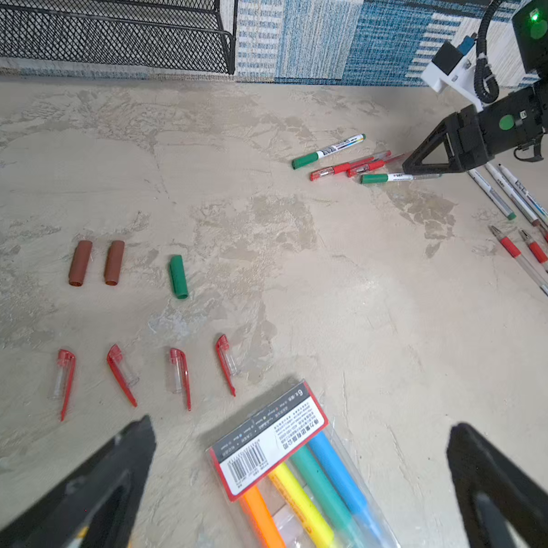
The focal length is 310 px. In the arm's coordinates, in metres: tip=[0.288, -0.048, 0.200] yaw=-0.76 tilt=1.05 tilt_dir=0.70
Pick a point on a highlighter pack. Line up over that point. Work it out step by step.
Highlighter pack: pixel (287, 472)
Spot straight below the gripper: (255, 465)
Gap right in the image ≈ 0.025 m
Gap up in the image ≈ -0.005 m
Image right, in the arm's axes = (cos(yaw), sin(yaw)) = (cos(-0.76), sin(-0.76)) = (0.725, -0.689)
Image up, in the arm's axes = (-sin(yaw), cos(yaw)) = (0.689, 0.725)
Move = gap right × image right + gap up × image up = 0.025 × (0.725, -0.689) + (-0.005) × (0.689, 0.725) = (0.015, -0.021) m
New position = tip + move = (0.288, -0.048) + (0.015, -0.021) = (0.303, -0.069) m
Length of the move = √(0.015² + (-0.021)²) = 0.026 m
Already lined up (within 0.02 m)? 0.026 ≥ 0.02, so no
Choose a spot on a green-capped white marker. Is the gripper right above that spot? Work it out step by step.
Green-capped white marker: pixel (309, 158)
Spot straight below the gripper: (255, 465)
Gap right in the image ≈ 0.050 m
Gap up in the image ≈ 0.338 m
Image right, in the arm's axes = (cos(yaw), sin(yaw)) = (cos(-0.76), sin(-0.76)) = (0.725, -0.689)
Image up, in the arm's axes = (-sin(yaw), cos(yaw)) = (0.689, 0.725)
Move = gap right × image right + gap up × image up = 0.050 × (0.725, -0.689) + 0.338 × (0.689, 0.725) = (0.269, 0.211) m
New position = tip + move = (0.288, -0.048) + (0.269, 0.211) = (0.557, 0.163) m
Length of the move = √(0.269² + 0.211²) = 0.342 m
Lined up (within 0.02 m)? 0.342 ≥ 0.02, so no
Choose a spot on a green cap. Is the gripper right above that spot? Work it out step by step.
Green cap: pixel (367, 179)
Spot straight below the gripper: (255, 465)
Gap right in the image ≈ 0.134 m
Gap up in the image ≈ 0.322 m
Image right, in the arm's axes = (cos(yaw), sin(yaw)) = (cos(-0.76), sin(-0.76)) = (0.725, -0.689)
Image up, in the arm's axes = (-sin(yaw), cos(yaw)) = (0.689, 0.725)
Move = gap right × image right + gap up × image up = 0.134 × (0.725, -0.689) + 0.322 × (0.689, 0.725) = (0.319, 0.141) m
New position = tip + move = (0.288, -0.048) + (0.319, 0.141) = (0.607, 0.093) m
Length of the move = √(0.319² + 0.141²) = 0.349 m
Lined up (within 0.02 m)? 0.349 ≥ 0.02, so no
